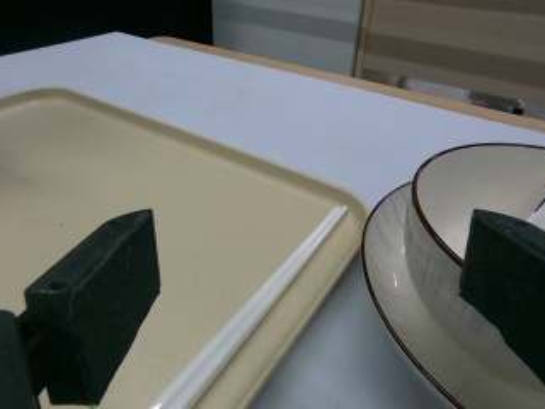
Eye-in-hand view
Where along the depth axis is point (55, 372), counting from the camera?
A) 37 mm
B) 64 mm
B)
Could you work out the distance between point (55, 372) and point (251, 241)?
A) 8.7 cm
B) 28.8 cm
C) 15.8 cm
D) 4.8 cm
C)
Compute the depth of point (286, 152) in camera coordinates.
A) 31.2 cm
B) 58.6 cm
A)
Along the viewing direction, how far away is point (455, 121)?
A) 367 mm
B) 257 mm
A)
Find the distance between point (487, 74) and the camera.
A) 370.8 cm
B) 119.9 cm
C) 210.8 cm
B)
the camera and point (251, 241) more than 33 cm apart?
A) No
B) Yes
A)
